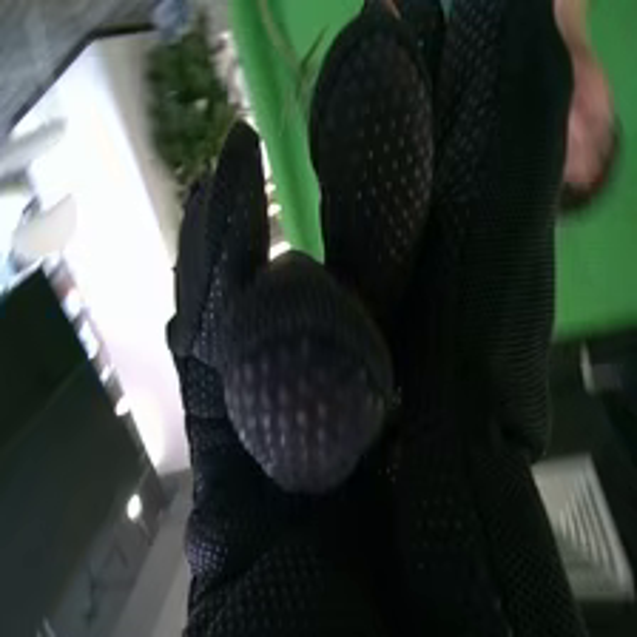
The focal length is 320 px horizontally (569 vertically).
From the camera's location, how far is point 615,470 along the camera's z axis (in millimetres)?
1942

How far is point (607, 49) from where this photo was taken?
1.08 meters

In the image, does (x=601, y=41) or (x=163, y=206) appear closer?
(x=601, y=41)

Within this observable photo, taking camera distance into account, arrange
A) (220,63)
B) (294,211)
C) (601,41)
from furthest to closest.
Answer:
(220,63) > (294,211) > (601,41)

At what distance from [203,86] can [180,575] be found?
206.4 cm

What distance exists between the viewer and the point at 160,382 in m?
2.16

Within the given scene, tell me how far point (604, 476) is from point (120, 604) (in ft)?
11.01

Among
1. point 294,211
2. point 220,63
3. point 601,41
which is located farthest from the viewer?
point 220,63

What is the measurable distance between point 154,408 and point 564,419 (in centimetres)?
278.6

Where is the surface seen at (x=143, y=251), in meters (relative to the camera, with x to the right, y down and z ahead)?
(-1.028, -0.209, 1.840)

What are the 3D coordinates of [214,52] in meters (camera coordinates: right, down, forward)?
(-0.667, -0.922, 1.986)

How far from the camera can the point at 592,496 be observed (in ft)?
5.92

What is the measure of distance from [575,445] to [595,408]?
309mm

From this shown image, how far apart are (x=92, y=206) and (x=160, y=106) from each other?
49.8cm

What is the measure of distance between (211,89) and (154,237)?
62.7 cm

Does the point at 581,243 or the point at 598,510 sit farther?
the point at 598,510

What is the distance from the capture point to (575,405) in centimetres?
217.2

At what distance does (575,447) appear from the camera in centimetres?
200.6

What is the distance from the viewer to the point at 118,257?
1.88 metres

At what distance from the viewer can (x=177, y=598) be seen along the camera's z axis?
8.011ft

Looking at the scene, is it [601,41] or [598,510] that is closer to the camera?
[601,41]

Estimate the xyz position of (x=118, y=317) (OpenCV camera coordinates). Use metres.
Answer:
(-1.288, 0.004, 2.014)

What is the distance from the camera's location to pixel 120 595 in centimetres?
246.0
